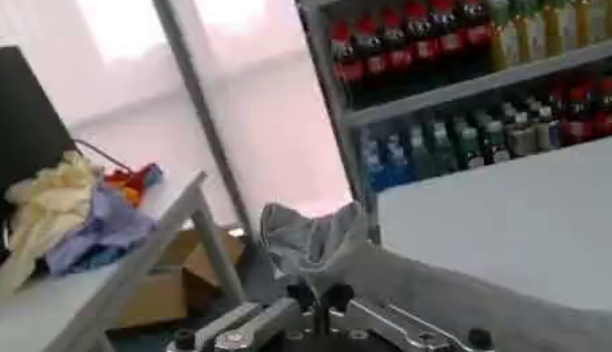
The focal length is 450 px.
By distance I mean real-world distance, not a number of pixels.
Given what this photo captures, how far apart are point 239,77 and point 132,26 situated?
524mm

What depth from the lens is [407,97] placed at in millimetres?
1286

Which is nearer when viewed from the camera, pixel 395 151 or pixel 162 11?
pixel 395 151

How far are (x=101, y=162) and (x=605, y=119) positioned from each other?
2.123 metres

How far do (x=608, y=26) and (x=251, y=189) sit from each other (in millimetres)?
1533

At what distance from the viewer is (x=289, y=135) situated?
6.777ft

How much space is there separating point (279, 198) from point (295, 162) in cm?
21.1

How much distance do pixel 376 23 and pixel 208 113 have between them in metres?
1.001

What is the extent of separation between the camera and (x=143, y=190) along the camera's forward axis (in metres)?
1.065

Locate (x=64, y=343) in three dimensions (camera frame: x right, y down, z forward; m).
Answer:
(-0.322, 0.223, 0.575)

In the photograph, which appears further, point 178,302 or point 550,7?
point 178,302

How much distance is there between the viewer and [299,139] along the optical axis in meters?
2.069

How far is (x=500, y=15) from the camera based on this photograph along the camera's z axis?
1224 mm

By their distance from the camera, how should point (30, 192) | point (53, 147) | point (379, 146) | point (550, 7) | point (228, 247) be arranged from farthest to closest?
point (228, 247), point (379, 146), point (550, 7), point (53, 147), point (30, 192)

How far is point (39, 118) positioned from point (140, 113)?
1.175m

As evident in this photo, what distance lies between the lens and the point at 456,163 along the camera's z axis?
4.504 ft

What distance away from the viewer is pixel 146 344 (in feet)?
6.263

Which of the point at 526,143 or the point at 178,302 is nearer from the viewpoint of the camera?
the point at 526,143

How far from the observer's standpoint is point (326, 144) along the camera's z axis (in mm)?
2068

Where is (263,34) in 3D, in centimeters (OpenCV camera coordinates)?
(-18.3, -60.4, 190.2)

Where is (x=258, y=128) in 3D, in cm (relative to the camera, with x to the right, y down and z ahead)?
(-22.5, -21.9, 207.0)

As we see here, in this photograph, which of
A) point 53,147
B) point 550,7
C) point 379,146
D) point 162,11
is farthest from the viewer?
point 162,11

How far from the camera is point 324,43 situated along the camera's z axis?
51.31 inches
